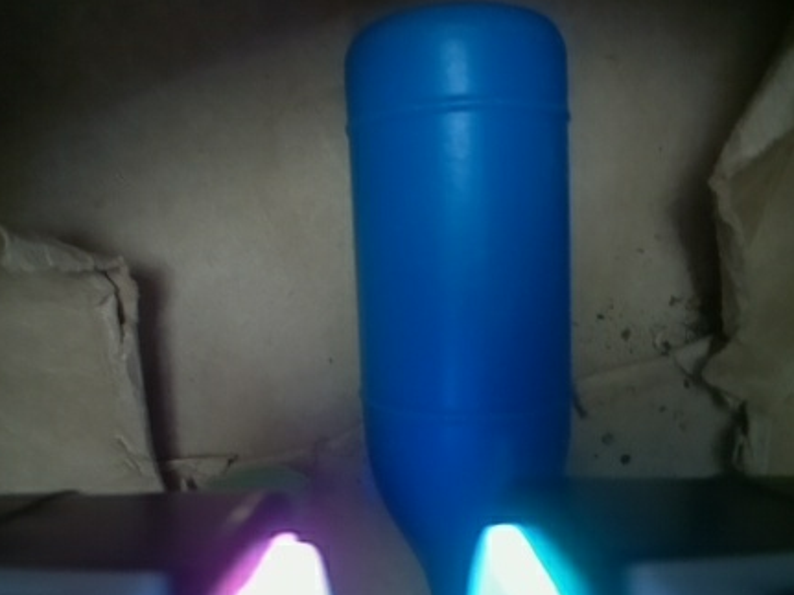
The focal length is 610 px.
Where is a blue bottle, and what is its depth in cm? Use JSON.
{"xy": [454, 87], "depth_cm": 8.2}
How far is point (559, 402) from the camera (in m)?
0.090
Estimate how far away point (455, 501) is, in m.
0.088
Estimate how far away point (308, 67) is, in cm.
10.7
